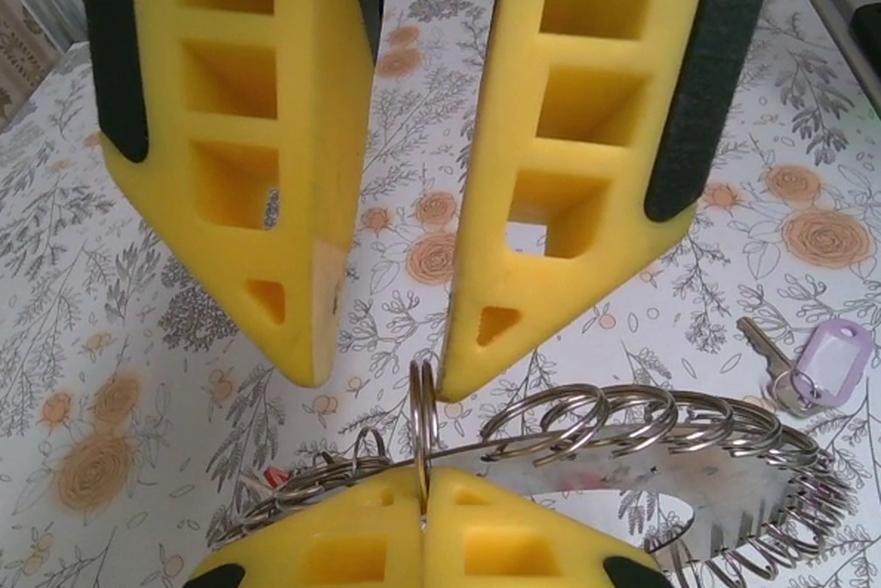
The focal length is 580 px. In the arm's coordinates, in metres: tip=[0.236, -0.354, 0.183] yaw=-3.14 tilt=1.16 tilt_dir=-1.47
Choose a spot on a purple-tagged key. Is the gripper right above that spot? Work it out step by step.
Purple-tagged key: pixel (832, 362)
Where the gripper would land: (423, 496)
Gap right in the image ≈ 0.149 m
Gap up in the image ≈ 0.102 m
Image right, in the arm's axes = (cos(yaw), sin(yaw)) = (cos(-3.14), sin(-3.14)) = (-1.000, -0.002)
Image up, in the arm's axes = (-sin(yaw), cos(yaw)) = (0.002, -1.000)
Move = gap right × image right + gap up × image up = 0.149 × (-1.000, -0.002) + 0.102 × (0.002, -1.000) = (-0.149, -0.102) m
New position = tip + move = (0.236, -0.354) + (-0.149, -0.102) = (0.087, -0.456) m
Distance to move = √((-0.149)² + (-0.102)²) = 0.181 m
Lined up (within 0.02 m)? 0.181 ≥ 0.02, so no
